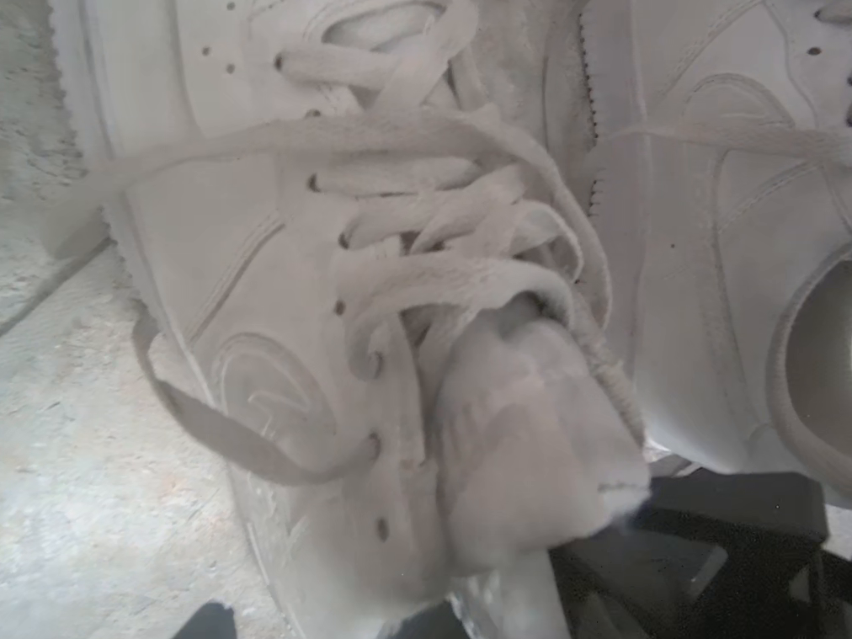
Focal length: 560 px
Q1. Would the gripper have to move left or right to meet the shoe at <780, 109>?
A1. right

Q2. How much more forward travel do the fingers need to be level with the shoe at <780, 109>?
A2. around 118 millimetres

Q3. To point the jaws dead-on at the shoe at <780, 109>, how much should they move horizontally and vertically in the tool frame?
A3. right 114 millimetres / up 58 millimetres

